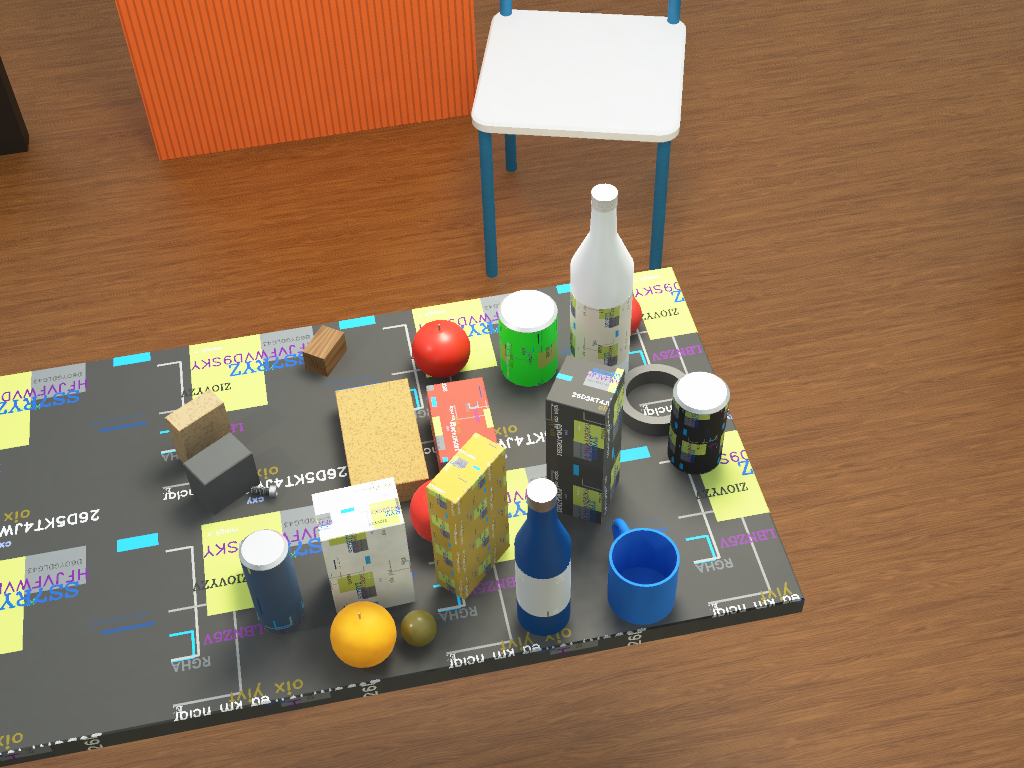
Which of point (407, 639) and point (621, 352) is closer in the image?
point (407, 639)

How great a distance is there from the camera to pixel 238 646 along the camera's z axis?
155.2 cm

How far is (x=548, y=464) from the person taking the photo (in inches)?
62.89

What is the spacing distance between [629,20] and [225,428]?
1787 mm

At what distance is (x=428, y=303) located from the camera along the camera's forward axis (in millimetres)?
3217

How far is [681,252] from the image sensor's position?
3.306 m

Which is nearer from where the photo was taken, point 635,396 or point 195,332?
point 635,396

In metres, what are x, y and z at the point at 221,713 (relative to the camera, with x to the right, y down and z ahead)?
(-0.314, 0.356, 1.503)

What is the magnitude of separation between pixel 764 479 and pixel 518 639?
4.629 ft

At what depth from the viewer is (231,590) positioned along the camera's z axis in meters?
1.601

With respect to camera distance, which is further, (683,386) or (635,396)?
(635,396)

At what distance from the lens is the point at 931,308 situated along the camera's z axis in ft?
10.384

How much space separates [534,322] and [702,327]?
1487mm

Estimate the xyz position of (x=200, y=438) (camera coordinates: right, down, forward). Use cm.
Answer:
(-37.8, 6.6, 169.0)

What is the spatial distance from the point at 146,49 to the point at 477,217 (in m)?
0.884

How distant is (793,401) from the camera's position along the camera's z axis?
2.995 meters

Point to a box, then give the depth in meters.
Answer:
(469, 515), 1.488 meters

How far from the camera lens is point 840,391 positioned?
9.876ft
